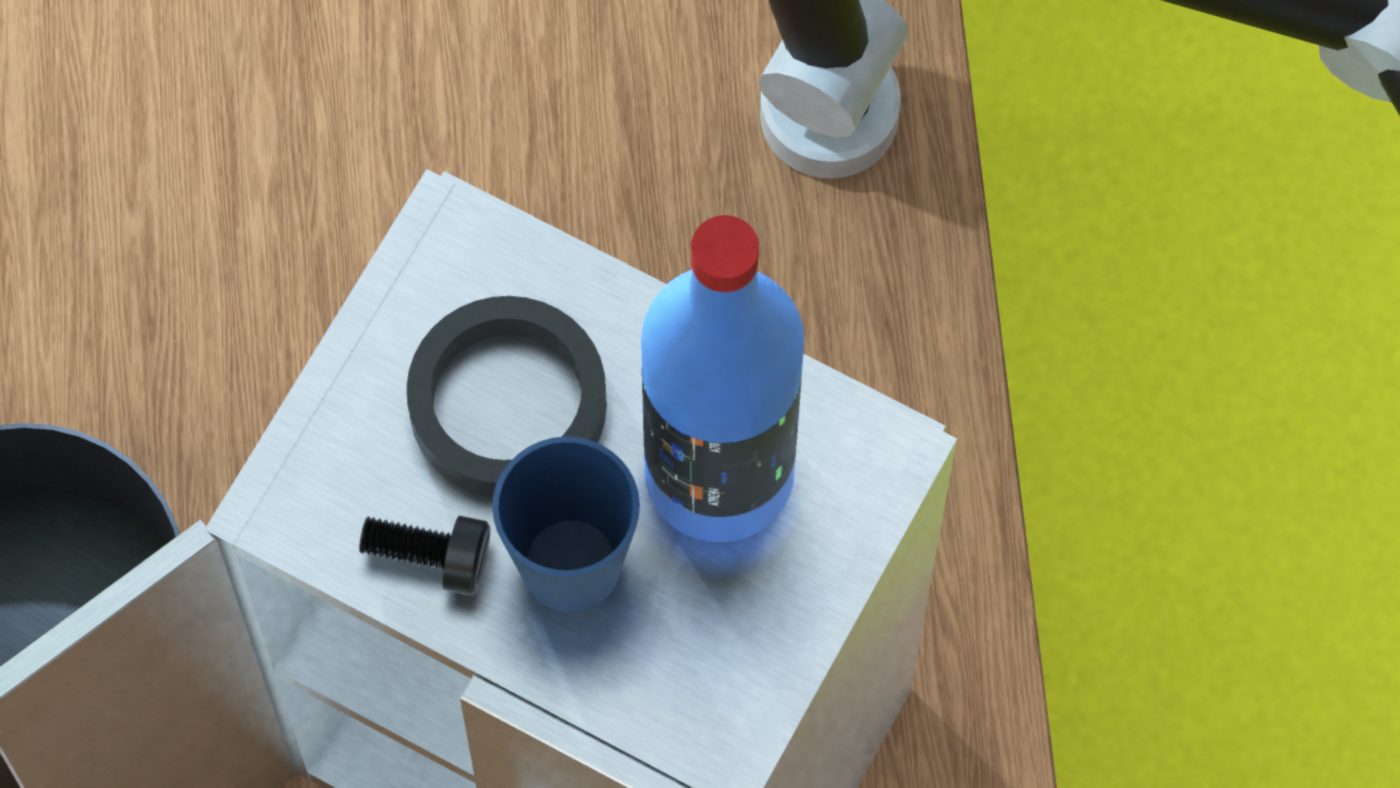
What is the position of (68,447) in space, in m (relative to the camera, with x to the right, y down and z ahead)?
(-0.380, 0.032, 2.512)

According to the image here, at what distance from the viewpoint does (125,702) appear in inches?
86.93

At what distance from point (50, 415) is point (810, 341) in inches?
18.84

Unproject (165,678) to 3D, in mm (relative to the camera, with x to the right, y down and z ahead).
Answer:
(-284, 151, 2221)

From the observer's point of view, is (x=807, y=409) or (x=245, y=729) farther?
(x=245, y=729)

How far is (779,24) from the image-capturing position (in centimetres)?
254.0

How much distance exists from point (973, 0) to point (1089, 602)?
21.96 inches

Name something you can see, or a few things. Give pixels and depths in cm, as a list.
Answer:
- cup (567, 519): 210.1 cm

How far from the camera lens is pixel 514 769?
2.154 m

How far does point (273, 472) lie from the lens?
2.115 metres

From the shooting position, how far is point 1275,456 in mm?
3515

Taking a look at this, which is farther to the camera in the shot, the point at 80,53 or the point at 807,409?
the point at 80,53

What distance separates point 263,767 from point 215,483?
8.34 inches

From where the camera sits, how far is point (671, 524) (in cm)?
210.5

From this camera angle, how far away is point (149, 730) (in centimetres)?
227.3

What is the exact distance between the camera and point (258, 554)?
2.100 m

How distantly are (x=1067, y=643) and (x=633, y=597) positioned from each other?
4.624ft

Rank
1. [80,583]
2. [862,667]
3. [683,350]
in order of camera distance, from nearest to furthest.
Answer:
[683,350], [862,667], [80,583]
